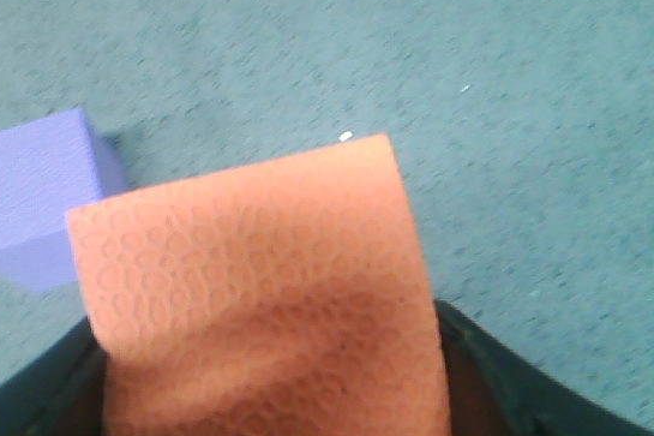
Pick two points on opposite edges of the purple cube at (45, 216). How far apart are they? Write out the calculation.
True span ~ 8.0 cm
Edges: (18, 126), (66, 282)
Span in the image = sqrt((66 - 18)**2 + (282 - 126)**2) = 163 px
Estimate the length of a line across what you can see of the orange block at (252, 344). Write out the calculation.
True span ~ 5.4 cm
Edges: (108, 373), (432, 308)
Span in the image = sqrt((432 - 108)**2 + (373 - 308)**2) = 330 px
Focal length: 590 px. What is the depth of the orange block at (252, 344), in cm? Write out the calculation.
Depth = focal length * true span / span in the image = 590 * 5.4 / 330 = 9.7 cm
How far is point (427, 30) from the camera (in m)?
0.344
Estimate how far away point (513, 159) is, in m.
0.306
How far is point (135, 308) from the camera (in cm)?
9.5
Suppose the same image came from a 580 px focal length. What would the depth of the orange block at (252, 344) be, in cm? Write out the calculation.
Depth = focal length * true span / span in the image = 580 * 5.4 / 330 = 9.5 cm
